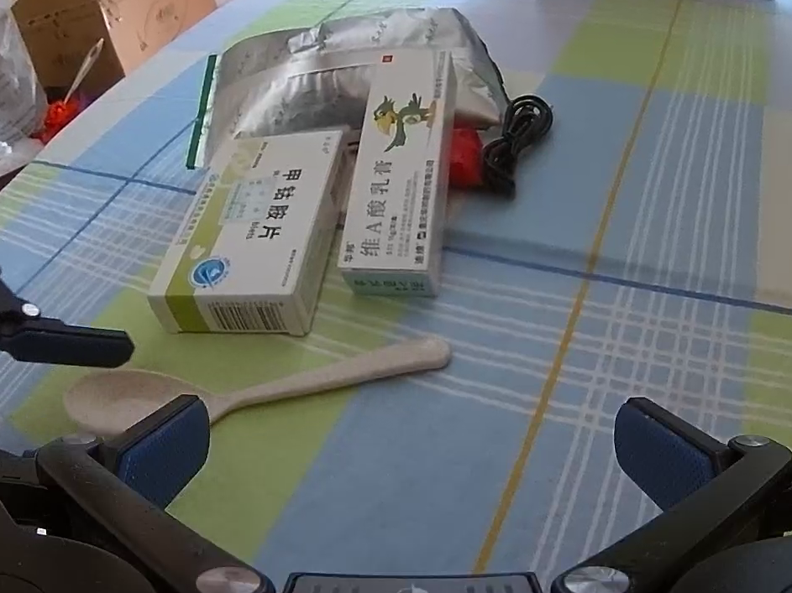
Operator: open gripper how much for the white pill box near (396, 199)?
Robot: Approx. 4.3 centimeters.
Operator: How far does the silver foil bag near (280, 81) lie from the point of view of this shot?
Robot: Approx. 34.9 centimeters.
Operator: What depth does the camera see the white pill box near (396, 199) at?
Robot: Approx. 27.3 centimeters.
